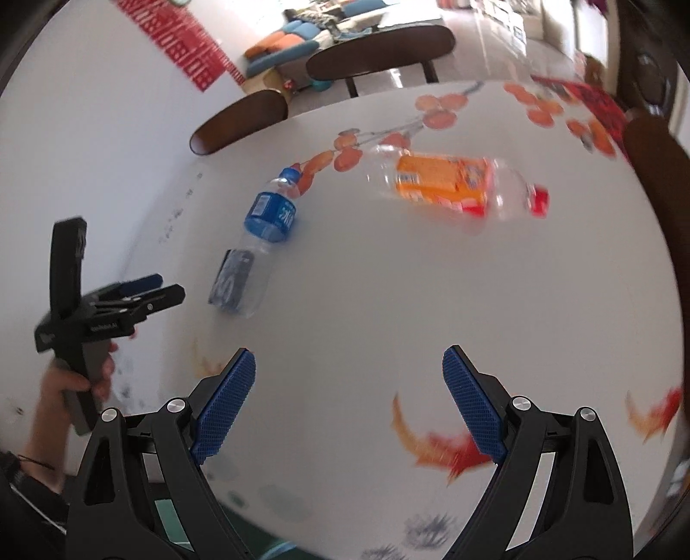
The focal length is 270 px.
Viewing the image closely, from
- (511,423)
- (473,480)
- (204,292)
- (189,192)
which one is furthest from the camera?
(189,192)

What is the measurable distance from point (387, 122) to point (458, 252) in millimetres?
280

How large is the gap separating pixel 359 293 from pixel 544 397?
21.1cm

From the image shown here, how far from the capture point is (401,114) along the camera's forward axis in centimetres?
38.7

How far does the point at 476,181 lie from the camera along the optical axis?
0.213 metres

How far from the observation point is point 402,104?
1.317 feet

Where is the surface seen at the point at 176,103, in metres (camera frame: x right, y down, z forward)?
(-0.745, -0.778, 0.782)

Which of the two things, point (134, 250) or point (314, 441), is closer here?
point (314, 441)

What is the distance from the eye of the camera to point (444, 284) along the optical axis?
9.57 inches

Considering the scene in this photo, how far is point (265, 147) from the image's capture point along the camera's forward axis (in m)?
0.537

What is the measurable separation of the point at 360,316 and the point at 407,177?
5.97 inches

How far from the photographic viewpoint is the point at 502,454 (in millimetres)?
56

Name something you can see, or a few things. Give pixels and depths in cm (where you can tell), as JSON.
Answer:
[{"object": "gum box", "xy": [230, 280], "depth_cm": 35.7}, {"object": "water bottle", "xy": [265, 232]}, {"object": "red paper", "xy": [591, 99]}, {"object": "orange bottle", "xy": [453, 185], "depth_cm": 22.8}]

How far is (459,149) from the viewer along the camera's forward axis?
307mm

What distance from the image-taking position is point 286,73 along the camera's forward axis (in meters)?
2.087

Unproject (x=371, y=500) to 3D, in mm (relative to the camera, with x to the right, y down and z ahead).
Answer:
(23, 201, 183)

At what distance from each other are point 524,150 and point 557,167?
52mm

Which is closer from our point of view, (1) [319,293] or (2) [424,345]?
(2) [424,345]
